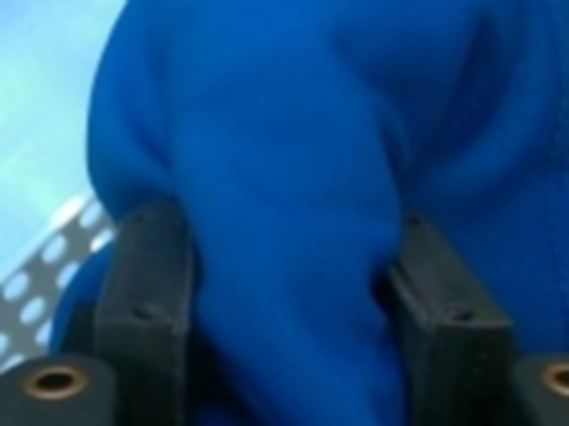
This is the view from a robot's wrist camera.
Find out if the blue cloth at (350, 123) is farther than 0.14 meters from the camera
no
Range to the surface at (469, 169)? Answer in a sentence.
It's 0.099 meters away.
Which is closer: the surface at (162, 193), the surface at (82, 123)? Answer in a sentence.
It's the surface at (162, 193).
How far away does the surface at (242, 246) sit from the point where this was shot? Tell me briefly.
Roughly 0.079 meters from the viewpoint.
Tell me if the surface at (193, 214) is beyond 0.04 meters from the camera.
yes
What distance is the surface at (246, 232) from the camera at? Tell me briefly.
Roughly 0.079 meters from the viewpoint.
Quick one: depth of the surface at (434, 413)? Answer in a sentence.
That's 0.076 meters.
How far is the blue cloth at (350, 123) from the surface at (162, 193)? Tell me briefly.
Just about 0.026 meters.
